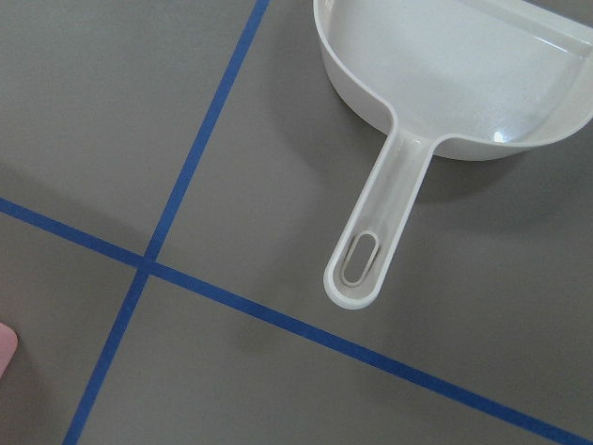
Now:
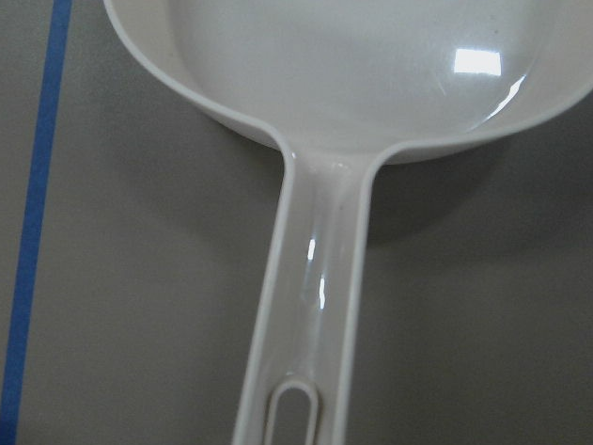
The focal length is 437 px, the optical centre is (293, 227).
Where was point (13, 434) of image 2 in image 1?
[158, 249]
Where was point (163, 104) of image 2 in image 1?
[308, 79]
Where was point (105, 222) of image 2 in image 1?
[253, 139]
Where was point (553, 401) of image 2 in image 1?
[495, 326]
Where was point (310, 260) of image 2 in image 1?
[385, 183]
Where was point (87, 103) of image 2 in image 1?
[262, 65]
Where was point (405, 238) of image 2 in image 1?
[433, 203]
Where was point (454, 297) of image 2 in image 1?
[453, 246]
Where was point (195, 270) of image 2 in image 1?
[299, 184]
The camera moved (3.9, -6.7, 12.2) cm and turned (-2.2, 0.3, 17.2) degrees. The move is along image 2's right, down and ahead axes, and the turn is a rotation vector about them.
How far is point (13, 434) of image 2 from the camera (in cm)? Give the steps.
In image 1: (158, 249)
Lens distortion: small
Corrected for the turn = (158, 249) rotated by (2.2, -0.3, -17.2) degrees = (166, 272)
Shift in y = 272 − 434 = -162 px
Pixels from centre = 272 − 227 = 45 px
Depth = (focal length × move down − pixels from centre × move ahead) / shift = (437 × (-6.7) − 45 × 12.2) / (-162) = (-2927.9 − 549) / (-162) = -3476.9 / (-162) = 21.5 cm
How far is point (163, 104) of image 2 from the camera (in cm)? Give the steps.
In image 1: (308, 79)
Lens distortion: small
Corrected for the turn = (308, 79) rotated by (2.2, -0.3, -17.2) degrees = (258, 63)
Shift in x = 258 − 163 = 95 px
Pixels from centre = 258 − 293 = -35 px
Depth = (focal length × move right − pixels from centre × move ahead) / shift = (437 × 3.9 − (-35) × 12.2) / 95 = (1704.3 − (-427)) / 95 = 2131.3 / 95 = 22.4 cm
